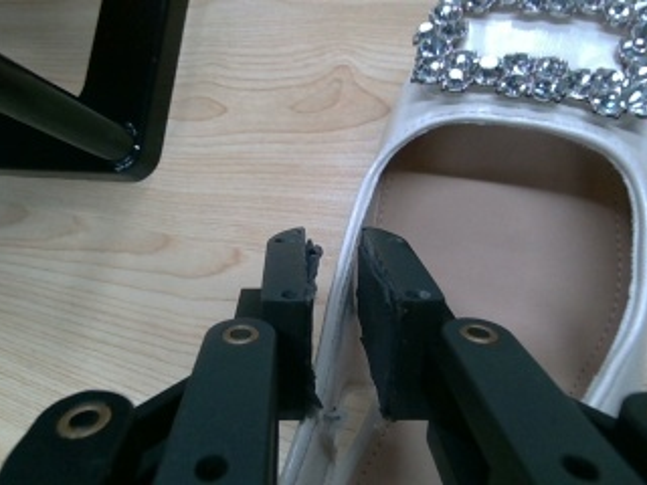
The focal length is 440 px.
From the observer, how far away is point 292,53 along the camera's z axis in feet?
0.572

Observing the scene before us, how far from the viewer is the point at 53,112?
140 millimetres

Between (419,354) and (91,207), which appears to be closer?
(419,354)

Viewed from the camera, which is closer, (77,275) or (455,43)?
(455,43)

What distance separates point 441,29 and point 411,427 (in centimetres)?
10.7

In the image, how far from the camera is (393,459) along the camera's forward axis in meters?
0.132

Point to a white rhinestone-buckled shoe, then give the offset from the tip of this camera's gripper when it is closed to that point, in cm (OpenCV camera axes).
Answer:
(518,233), offset (5.4, -0.9, 1.8)

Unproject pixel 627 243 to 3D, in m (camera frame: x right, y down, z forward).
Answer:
(0.076, 0.000, 0.114)

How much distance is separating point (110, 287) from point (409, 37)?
0.156m

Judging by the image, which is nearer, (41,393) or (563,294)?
(563,294)

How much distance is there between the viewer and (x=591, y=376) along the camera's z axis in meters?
0.110

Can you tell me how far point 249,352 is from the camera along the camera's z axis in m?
0.065

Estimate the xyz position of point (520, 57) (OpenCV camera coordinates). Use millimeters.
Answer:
(44, -42, 101)

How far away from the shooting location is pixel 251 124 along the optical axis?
0.574 feet

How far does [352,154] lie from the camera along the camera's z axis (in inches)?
6.34

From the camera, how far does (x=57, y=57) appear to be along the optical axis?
0.212 m

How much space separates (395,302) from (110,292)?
0.486 feet

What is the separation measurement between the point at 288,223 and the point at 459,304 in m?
0.067
